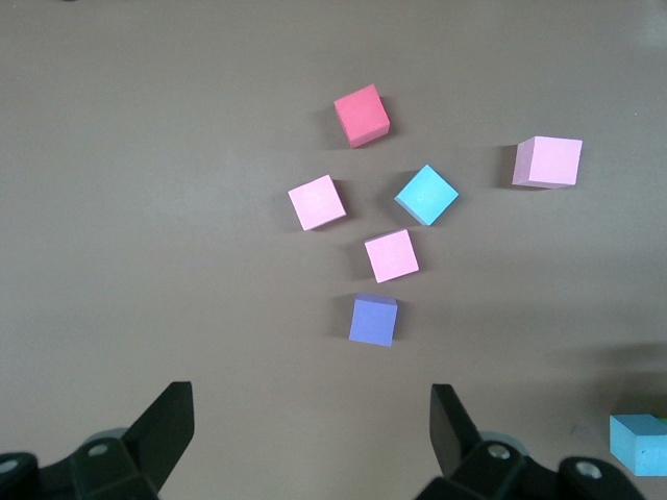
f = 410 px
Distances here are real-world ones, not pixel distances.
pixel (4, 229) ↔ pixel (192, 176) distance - 33.6 centimeters
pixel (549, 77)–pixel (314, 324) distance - 51.3 centimeters
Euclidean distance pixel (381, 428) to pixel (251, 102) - 55.7 centimeters
